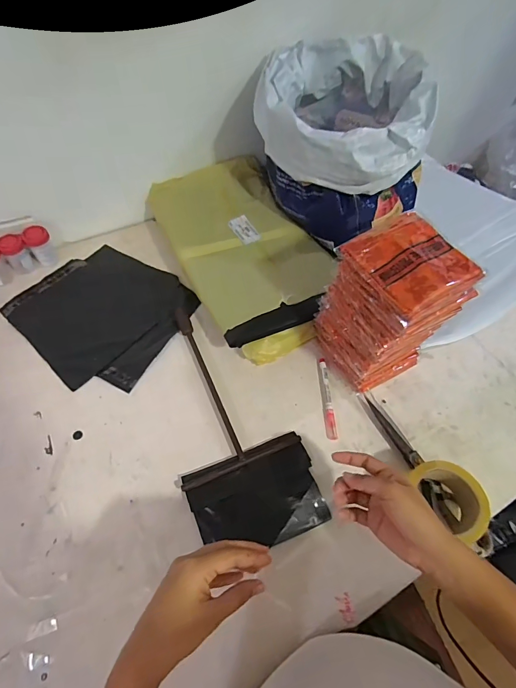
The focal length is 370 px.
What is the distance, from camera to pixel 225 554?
342 millimetres

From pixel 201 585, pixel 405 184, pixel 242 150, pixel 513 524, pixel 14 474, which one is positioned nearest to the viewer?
pixel 201 585

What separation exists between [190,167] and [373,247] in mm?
503

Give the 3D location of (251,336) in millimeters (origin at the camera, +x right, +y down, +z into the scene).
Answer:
(-11, -13, 605)

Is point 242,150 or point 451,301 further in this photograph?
point 242,150

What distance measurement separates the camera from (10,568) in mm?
452

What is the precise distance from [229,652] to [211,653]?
0.02 m

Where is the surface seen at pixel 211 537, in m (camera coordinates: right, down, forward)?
(-0.061, 0.252, 0.479)

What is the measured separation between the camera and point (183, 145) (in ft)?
2.52

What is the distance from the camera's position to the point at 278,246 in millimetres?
697

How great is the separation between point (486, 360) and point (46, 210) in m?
0.87

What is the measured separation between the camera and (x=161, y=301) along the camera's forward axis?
692mm

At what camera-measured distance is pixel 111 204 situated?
2.515 ft

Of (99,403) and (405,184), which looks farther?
(405,184)

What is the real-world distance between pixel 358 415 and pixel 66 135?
72.8cm

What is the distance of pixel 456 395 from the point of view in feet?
2.02

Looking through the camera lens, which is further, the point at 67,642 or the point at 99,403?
the point at 99,403

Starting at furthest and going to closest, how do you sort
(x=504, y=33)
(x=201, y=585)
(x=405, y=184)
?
1. (x=504, y=33)
2. (x=405, y=184)
3. (x=201, y=585)

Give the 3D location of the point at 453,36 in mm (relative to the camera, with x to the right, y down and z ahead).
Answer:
(651, -1024, 1224)

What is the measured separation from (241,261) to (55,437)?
0.41 m

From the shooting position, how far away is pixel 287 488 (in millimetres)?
524

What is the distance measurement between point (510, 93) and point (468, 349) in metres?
1.01

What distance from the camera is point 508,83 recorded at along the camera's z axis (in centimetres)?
112.9
